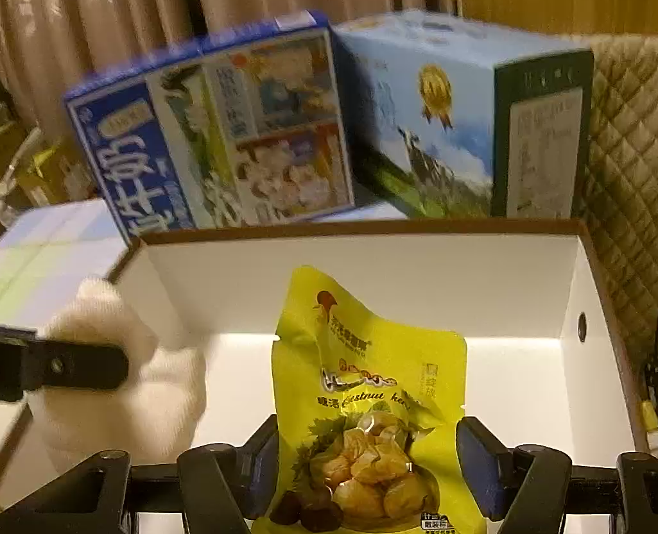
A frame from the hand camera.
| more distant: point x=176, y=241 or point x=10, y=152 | Point x=10, y=152. |
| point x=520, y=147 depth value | 36 centimeters. |
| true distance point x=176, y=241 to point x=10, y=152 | 122 centimeters. |
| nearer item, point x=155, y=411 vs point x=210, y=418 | Point x=155, y=411. |
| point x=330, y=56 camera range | 45 centimeters. |
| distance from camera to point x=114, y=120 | 45 centimeters. |
